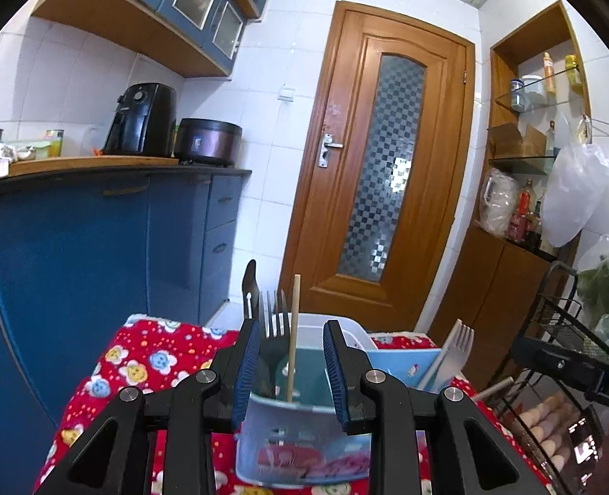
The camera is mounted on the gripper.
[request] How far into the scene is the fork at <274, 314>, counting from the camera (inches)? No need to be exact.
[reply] 8 inches
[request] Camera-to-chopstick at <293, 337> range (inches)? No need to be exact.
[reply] 7 inches
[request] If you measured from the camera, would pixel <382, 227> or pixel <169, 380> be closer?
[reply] pixel <169, 380>
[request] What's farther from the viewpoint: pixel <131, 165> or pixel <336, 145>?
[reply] pixel <336, 145>
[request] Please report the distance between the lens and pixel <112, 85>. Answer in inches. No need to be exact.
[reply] 28 inches
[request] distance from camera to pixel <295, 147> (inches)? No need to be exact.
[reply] 51 inches
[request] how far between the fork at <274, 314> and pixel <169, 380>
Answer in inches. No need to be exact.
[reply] 8 inches
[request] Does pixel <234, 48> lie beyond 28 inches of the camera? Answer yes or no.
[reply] yes
